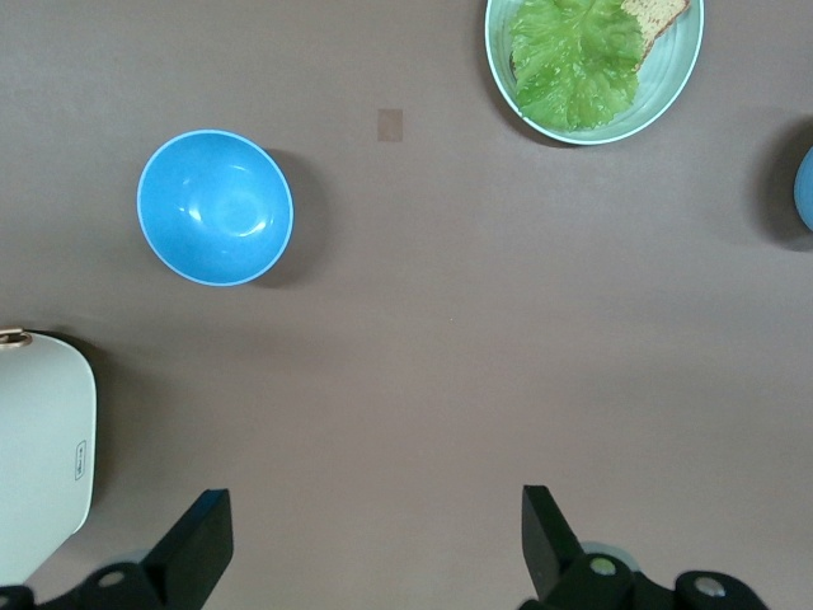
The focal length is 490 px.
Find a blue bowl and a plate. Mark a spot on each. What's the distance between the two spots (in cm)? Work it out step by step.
Blue bowl: pixel (216, 203), depth: about 47.1 cm
Plate: pixel (667, 69), depth: about 46.1 cm
Gap in the image plane: about 44.7 cm
Depth gap = 47.1 - 46.1 = 1.0 cm
Total distance = sqrt(gap in the image plane^2 + depth gap^2) = sqrt(44.7^2 + 1.0^2) = 44.7 cm
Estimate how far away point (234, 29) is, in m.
0.445
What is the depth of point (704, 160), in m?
0.491
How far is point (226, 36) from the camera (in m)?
0.446
